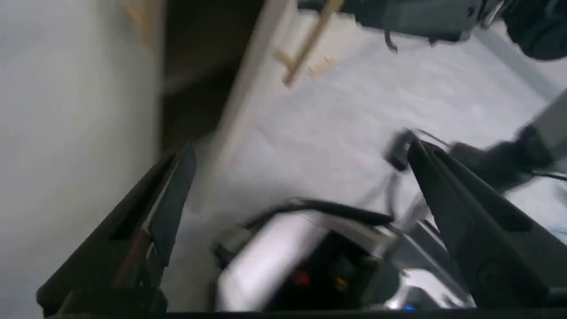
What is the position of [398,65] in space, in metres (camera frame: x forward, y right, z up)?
(1.340, 0.539, 0.461)

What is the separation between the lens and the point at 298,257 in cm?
60.0

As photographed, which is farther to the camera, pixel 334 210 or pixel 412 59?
pixel 412 59

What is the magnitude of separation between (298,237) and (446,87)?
128.9 cm

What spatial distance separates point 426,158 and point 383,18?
192mm

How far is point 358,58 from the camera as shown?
1229mm

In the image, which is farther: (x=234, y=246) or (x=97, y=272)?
(x=234, y=246)

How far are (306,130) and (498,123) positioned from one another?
4.105 ft

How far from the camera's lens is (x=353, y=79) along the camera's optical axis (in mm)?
1173

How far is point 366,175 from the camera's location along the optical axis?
1.041 metres

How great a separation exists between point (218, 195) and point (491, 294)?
0.745 metres

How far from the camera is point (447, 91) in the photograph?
1.456 meters

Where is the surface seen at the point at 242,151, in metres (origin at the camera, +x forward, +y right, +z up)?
(0.856, -0.120, 0.035)

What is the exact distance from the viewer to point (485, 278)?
0.261 feet

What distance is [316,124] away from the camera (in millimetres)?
1016

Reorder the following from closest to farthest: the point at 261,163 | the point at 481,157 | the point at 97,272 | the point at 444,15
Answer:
the point at 97,272 < the point at 444,15 < the point at 481,157 < the point at 261,163

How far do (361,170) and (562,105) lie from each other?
61.4 cm

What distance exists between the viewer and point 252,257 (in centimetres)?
56.0

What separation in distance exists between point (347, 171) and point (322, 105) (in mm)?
256

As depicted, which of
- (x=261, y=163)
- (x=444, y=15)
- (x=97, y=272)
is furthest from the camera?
(x=261, y=163)

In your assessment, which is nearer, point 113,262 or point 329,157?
point 113,262

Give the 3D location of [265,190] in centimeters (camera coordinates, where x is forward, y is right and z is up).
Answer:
(84.7, -5.1, -8.0)

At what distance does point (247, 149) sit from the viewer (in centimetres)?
86.5
